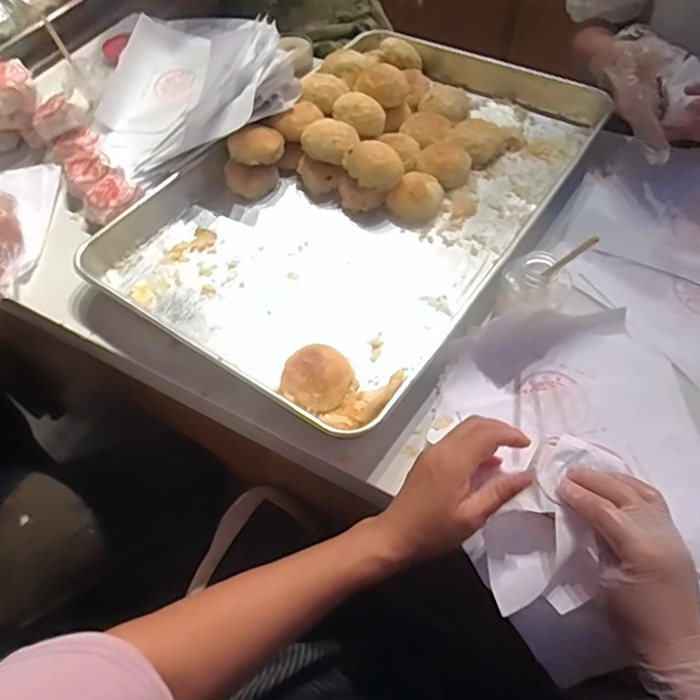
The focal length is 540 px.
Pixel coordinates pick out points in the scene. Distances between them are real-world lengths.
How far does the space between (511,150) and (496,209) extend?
113 mm

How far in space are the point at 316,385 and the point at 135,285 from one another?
270mm

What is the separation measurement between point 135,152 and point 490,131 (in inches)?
18.72

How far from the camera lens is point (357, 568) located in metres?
0.40

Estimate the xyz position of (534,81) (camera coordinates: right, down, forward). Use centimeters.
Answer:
(25.2, -36.7, 74.2)

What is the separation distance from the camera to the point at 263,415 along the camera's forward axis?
1.709 ft

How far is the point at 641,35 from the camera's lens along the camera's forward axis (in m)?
0.64

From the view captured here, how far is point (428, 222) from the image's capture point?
650mm

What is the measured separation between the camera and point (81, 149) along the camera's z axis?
28.82 inches

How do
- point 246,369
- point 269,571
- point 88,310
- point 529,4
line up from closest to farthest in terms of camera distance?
point 269,571, point 246,369, point 88,310, point 529,4

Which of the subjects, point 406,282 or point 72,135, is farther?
point 72,135

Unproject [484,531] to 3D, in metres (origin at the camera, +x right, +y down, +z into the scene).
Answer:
(0.111, 0.149, 0.446)

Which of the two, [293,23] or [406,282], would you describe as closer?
[406,282]

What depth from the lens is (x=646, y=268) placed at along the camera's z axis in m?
0.59

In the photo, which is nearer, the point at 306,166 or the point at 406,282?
the point at 406,282

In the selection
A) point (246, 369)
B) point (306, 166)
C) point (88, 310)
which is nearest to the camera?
point (246, 369)

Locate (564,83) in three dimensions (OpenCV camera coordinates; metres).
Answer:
(0.283, -0.351, 0.718)

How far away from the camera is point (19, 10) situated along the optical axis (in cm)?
89.1

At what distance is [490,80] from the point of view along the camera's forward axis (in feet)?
2.56

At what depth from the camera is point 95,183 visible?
2.240 ft

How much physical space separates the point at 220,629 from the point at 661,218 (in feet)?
2.06

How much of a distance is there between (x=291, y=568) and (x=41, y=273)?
0.48 metres

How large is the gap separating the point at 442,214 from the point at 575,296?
0.19 m
